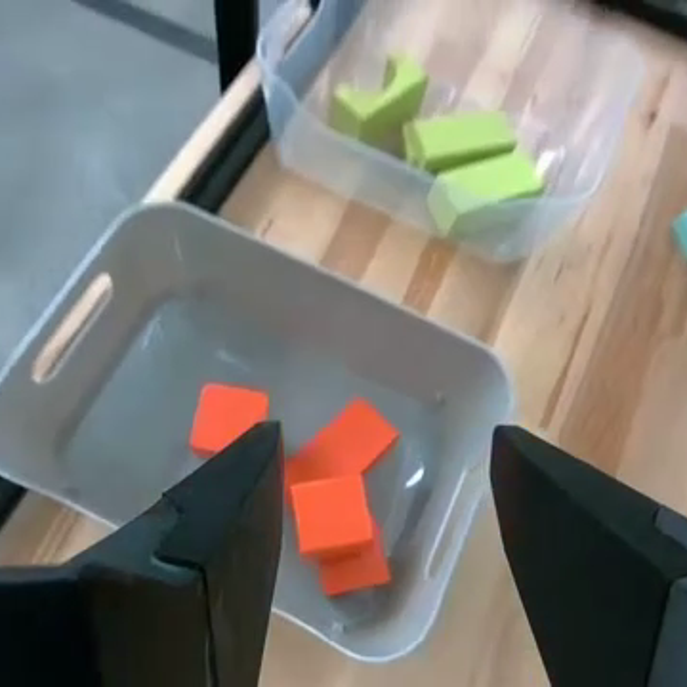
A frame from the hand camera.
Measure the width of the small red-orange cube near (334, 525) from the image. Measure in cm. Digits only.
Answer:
3.1
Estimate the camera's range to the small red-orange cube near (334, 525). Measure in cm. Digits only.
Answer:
25.5
